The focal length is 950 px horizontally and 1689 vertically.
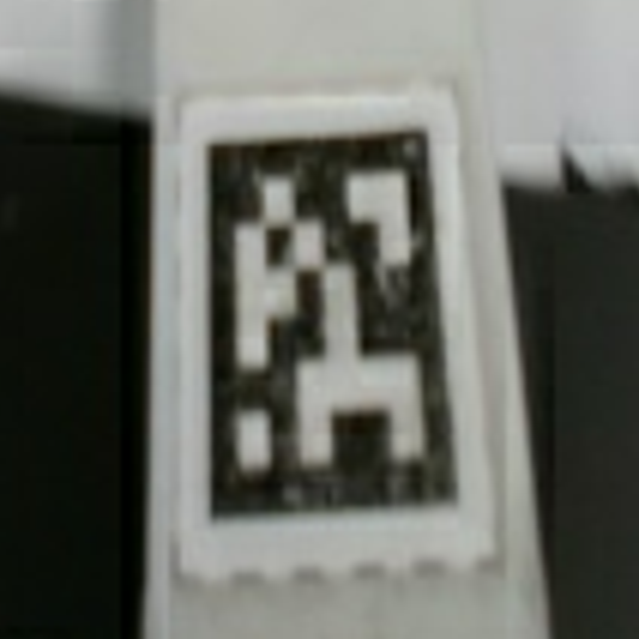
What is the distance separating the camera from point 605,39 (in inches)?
5.16

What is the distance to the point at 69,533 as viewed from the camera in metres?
0.112

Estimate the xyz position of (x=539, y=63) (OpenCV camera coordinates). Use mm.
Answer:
(30, -20, 129)

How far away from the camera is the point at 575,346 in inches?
4.80

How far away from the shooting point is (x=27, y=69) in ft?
0.403

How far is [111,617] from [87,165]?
33 mm

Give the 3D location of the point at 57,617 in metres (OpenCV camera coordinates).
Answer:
(-0.030, 0.019, 0.110)

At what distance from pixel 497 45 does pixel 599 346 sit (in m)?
0.026

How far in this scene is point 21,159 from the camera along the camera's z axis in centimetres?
12.1

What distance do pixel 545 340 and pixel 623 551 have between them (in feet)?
0.055

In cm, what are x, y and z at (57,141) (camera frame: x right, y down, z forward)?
(-3.4, -1.3, 12.1)

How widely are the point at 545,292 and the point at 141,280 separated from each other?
0.051 m

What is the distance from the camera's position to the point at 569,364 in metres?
0.121

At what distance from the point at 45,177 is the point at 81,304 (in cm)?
1.1

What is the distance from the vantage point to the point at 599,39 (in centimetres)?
13.1

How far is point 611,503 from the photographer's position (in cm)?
11.8

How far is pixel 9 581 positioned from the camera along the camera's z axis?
0.111 meters
